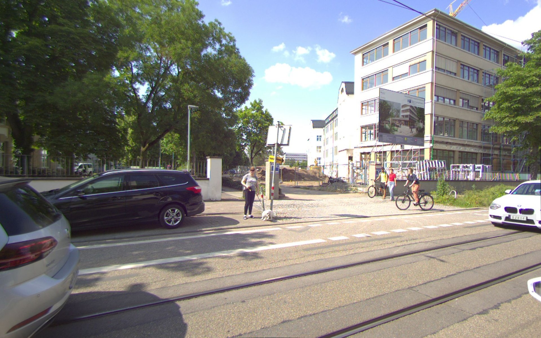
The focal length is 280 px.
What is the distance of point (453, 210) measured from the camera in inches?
457

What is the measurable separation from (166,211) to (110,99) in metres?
11.1

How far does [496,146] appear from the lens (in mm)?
43949

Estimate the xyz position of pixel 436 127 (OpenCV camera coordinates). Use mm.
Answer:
(21450, -5491, 36432)

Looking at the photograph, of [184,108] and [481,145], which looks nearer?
[184,108]

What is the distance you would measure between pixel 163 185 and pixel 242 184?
8.26 feet

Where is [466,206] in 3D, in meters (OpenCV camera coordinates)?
(9.72, 1.68, 13.91)

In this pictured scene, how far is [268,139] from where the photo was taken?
9.65 metres

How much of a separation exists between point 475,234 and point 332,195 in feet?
31.4

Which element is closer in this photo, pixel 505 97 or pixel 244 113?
pixel 505 97

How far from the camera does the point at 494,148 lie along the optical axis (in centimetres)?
4364

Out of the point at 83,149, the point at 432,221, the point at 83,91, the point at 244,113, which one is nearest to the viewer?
the point at 432,221

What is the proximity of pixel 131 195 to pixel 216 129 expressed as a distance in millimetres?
11864

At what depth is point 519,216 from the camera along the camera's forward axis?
7.80m

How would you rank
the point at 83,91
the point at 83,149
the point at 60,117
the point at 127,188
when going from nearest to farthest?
the point at 127,188 → the point at 83,91 → the point at 83,149 → the point at 60,117

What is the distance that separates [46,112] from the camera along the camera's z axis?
51.2 ft

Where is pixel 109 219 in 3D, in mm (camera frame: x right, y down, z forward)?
(-3812, 1093, 6471)

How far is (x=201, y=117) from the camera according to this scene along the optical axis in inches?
689

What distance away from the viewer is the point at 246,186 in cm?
883

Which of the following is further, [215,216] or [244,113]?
[244,113]

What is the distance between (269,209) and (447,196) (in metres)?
10.9

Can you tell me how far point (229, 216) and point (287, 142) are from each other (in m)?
3.06

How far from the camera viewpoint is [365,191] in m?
19.0
